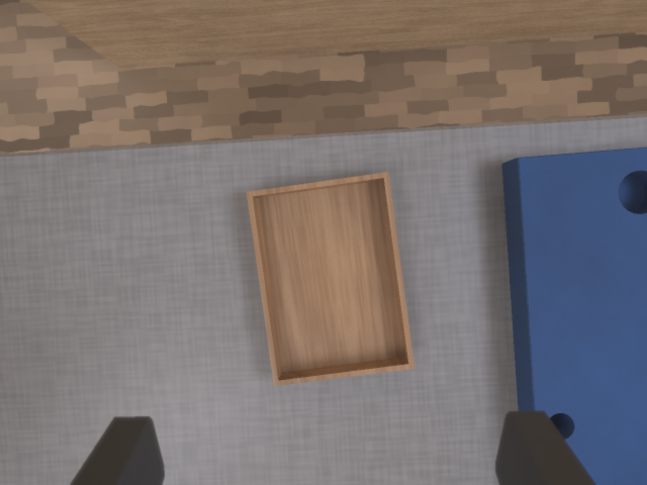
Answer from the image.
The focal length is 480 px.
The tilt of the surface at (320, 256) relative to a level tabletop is 0°.
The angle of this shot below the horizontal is 87°.
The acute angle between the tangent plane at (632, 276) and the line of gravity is 90°.
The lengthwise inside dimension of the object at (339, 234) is 3 inches.
